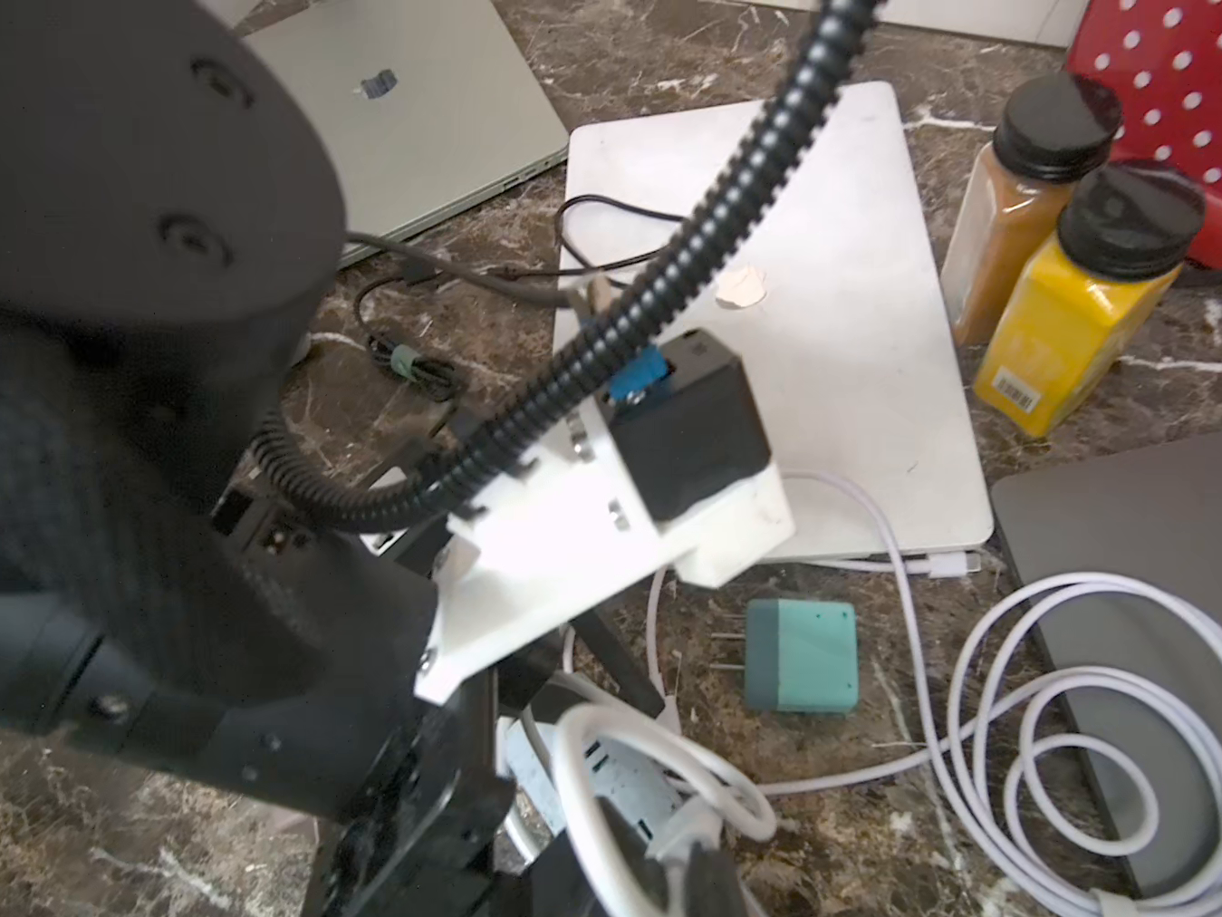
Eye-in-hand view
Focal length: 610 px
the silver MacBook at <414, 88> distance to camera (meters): 0.459
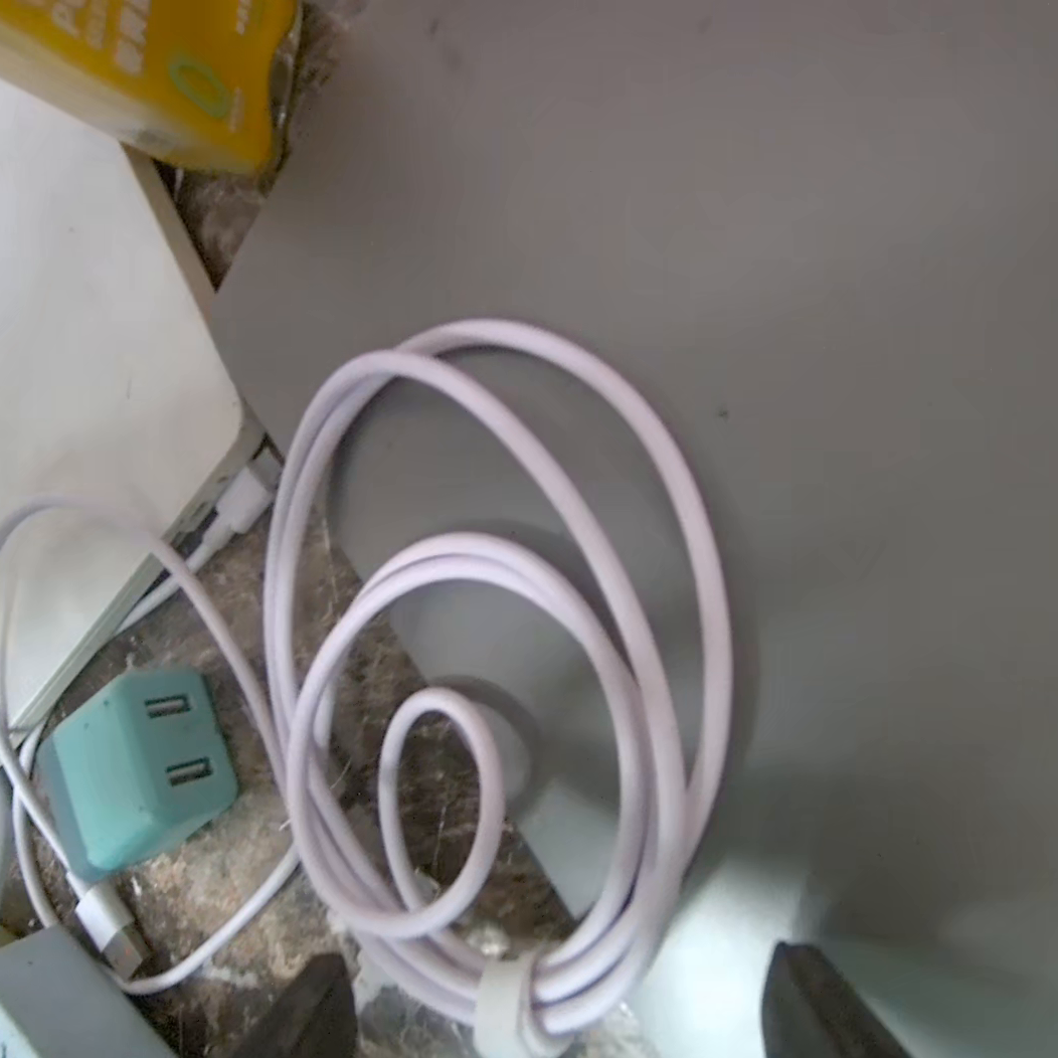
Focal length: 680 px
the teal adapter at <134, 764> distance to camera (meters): 0.173
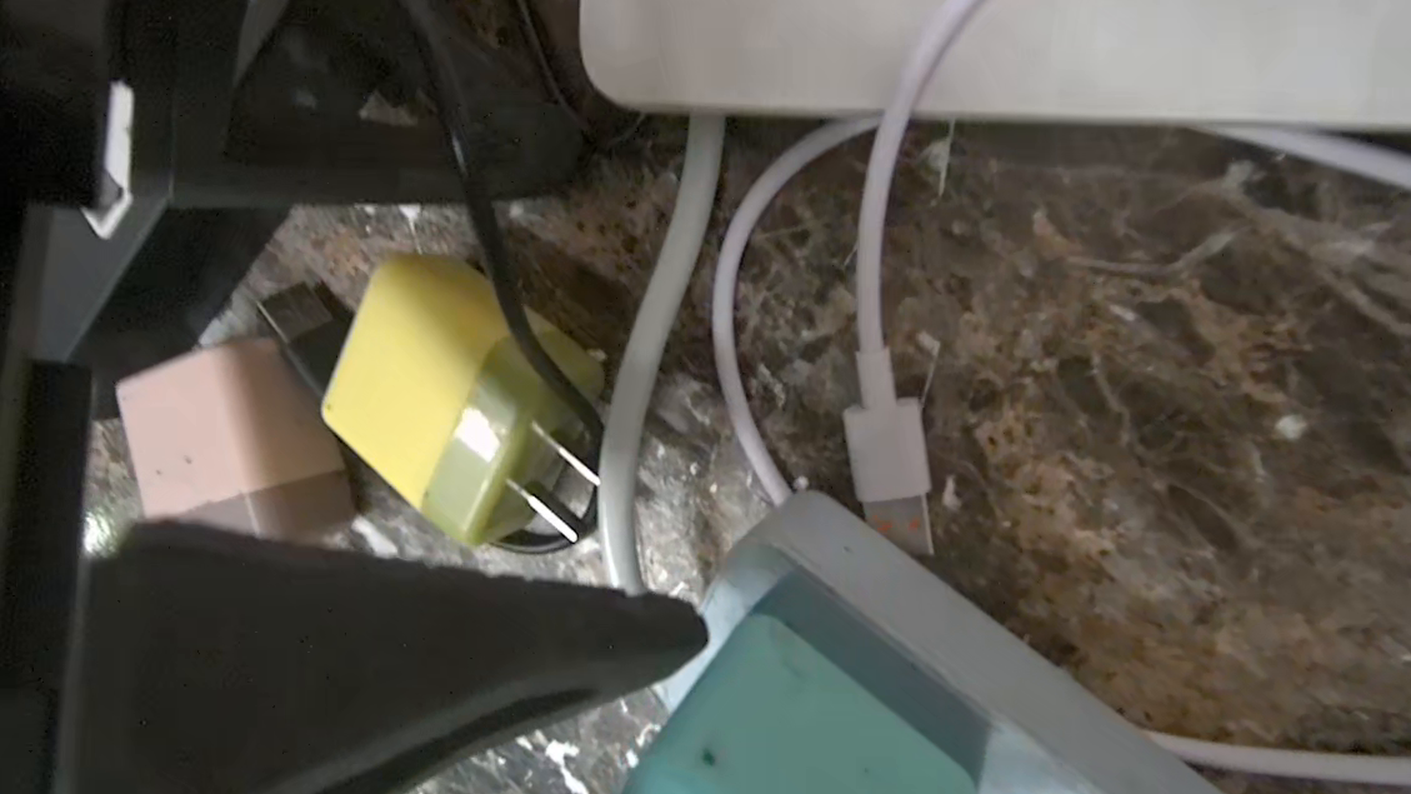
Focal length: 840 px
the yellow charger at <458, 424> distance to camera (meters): 0.163
